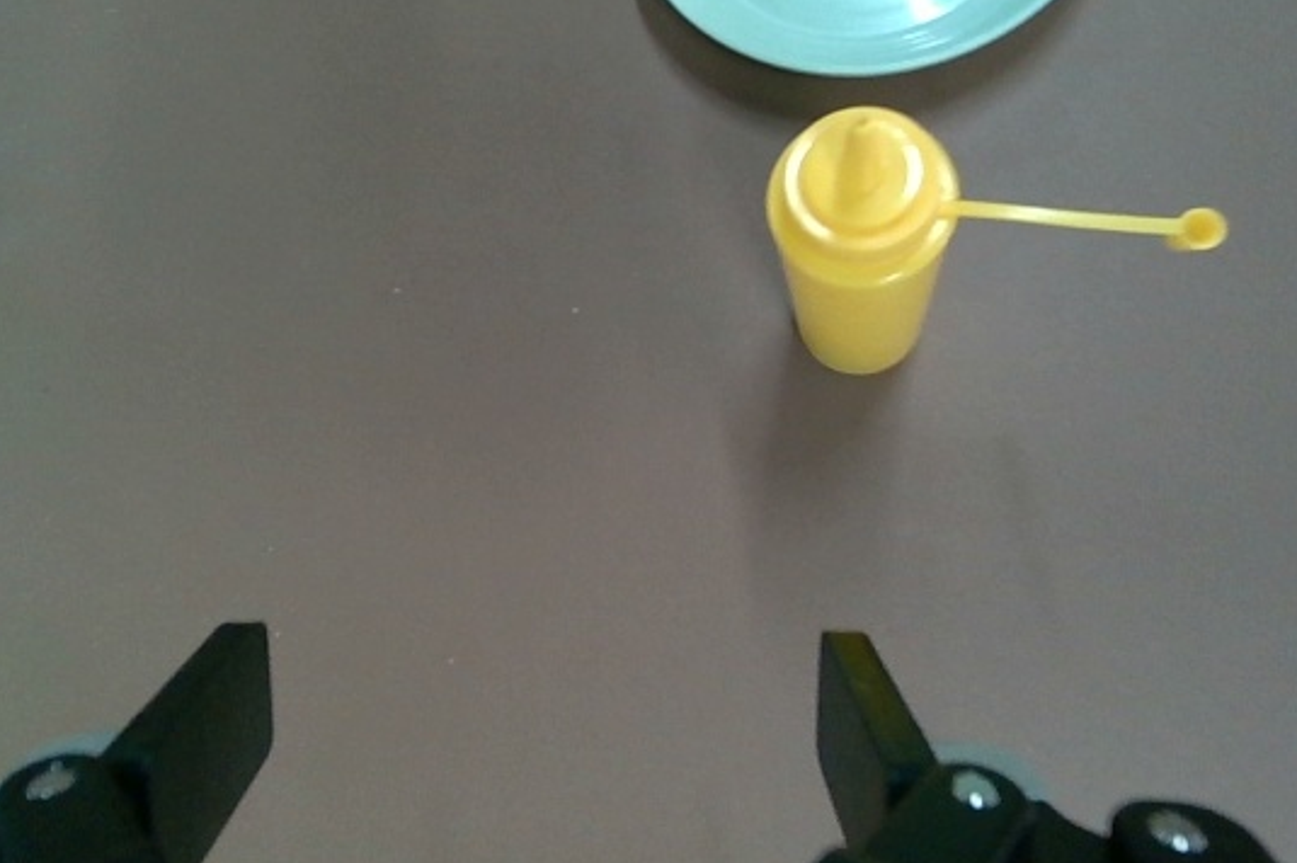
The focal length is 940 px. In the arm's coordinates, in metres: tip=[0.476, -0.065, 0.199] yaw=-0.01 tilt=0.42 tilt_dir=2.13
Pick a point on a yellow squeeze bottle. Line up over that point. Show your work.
Yellow squeeze bottle: pixel (864, 207)
Spot straight below the gripper: (706, 587)
Gap right in the picture: about 0.061 m
Gap up in the picture: about 0.095 m
Picture right, in the arm's axes = (cos(yaw), sin(yaw)) = (cos(-0.01), sin(-0.01)) = (1.000, -0.010)
Picture up, in the arm's axes = (-sin(yaw), cos(yaw)) = (0.010, 1.000)
Move = gap right * picture right + gap up * picture up = 0.061 * (1.000, -0.010) + 0.095 * (0.010, 1.000) = (0.062, 0.094) m
Target = tip + move = (0.476, -0.065) + (0.062, 0.094) = (0.538, 0.029) m
Distance to move = sqrt(0.062^2 + 0.094^2) = 0.113 m
Lined up before moving (within 0.02 m)? 0.113 >= 0.02, so no
